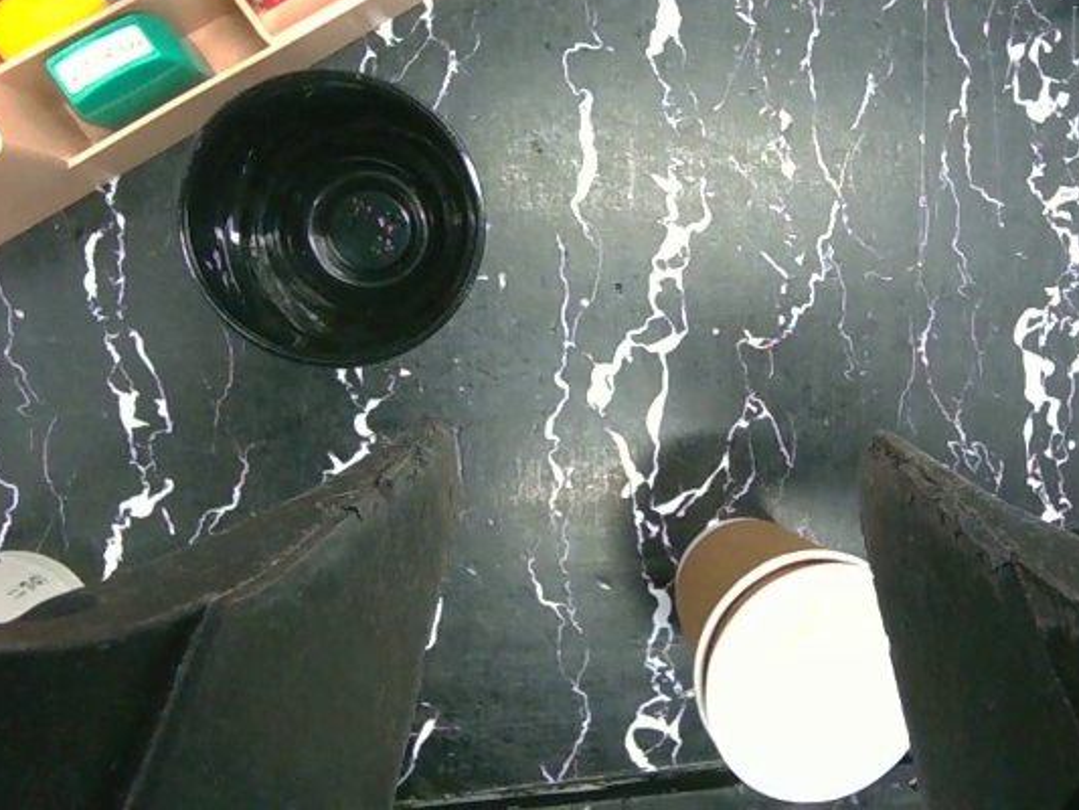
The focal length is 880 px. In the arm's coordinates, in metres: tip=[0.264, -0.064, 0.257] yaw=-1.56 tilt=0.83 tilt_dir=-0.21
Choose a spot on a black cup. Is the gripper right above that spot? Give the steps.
Black cup: at (333, 215)
Where the gripper would land: (533, 335)
Offset right in the image: about -0.080 m
Offset up in the image: about 0.051 m
Image right, in the arm's axes = (cos(yaw), sin(yaw)) = (cos(-1.56), sin(-1.56)) = (0.011, -1.000)
Image up, in the arm's axes = (-sin(yaw), cos(yaw)) = (1.000, 0.011)
Move = offset right * image right + offset up * image up = -0.080 * (0.011, -1.000) + 0.051 * (1.000, 0.011) = (0.050, 0.081) m
Target = tip + move = (0.264, -0.064) + (0.050, 0.081) = (0.314, 0.017) m
Distance to move = sqrt(0.050^2 + 0.081^2) = 0.095 m
Lined up (within 0.02 m)? 0.095 >= 0.02, so no
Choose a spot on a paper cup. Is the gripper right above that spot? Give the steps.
Paper cup: at (800, 669)
Where the gripper would land: (533, 335)
Offset right in the image: about 0.084 m
Offset up in the image: about -0.112 m
Image right, in the arm's axes = (cos(yaw), sin(yaw)) = (cos(-1.56), sin(-1.56)) = (0.011, -1.000)
Image up, in the arm's axes = (-sin(yaw), cos(yaw)) = (1.000, 0.011)
Move = offset right * image right + offset up * image up = 0.084 * (0.011, -1.000) + (-0.112) * (1.000, 0.011) = (-0.111, -0.085) m
Target = tip + move = (0.264, -0.064) + (-0.111, -0.085) = (0.153, -0.149) m
Distance to move = sqrt((-0.111)^2 + (-0.085)^2) = 0.140 m
Lined up (within 0.02 m)? 0.140 >= 0.02, so no
